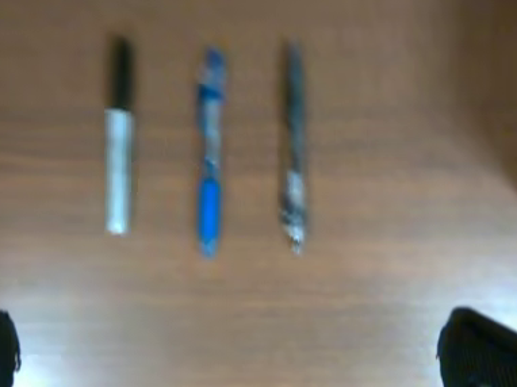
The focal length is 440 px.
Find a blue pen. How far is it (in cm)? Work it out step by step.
Pixel: (209, 154)
Opposite edges: (206, 256), (212, 49)
Size in pixels = √((212 - 206)² + (256 - 49)²) = 207 px
Real size ≈ 14.4 cm
Depth = focal length × real size / size in pixels = 440 × 14.4 / 207 = 30.6 cm
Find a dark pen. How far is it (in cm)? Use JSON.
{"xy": [294, 148], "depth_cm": 30.5}
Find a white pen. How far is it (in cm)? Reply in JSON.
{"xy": [117, 135], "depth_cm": 30.1}
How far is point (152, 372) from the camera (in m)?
0.33
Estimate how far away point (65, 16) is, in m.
0.30
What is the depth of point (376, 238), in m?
0.32
